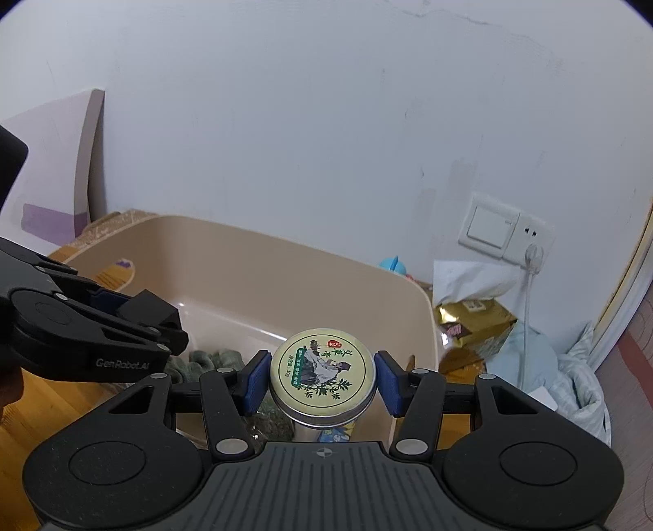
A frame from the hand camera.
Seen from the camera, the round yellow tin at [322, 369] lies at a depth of 5.1 in.
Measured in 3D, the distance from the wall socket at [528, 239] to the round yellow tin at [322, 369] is 18.6 in.
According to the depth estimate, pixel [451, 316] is 12.6 in from the camera.
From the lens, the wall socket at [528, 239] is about 16.9 in away.
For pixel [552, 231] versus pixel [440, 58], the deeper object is pixel [552, 231].
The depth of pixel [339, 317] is 11.8 in.
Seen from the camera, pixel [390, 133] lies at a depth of 16.2 in.
